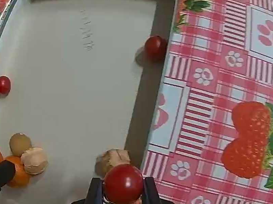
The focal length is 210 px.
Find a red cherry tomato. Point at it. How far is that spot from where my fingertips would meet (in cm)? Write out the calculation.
Where the fingertips would meet: at (123, 189), depth ≈ 12.9 cm
Red cherry tomato: at (122, 183), depth ≈ 10.8 cm
Ahead = object depth - fingertip depth = 10.8 - 12.9 = -2.1 cm
Right of the fingertips ≈ 0.0 cm
Down from the fingertips ≈ -0.9 cm
Distance = √(ahead² + right² + down²) = √((-2.1)² + 0.0² + (-0.9)²) = 2.3 cm
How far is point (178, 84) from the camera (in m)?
0.20
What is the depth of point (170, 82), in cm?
19.9
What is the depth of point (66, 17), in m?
0.23
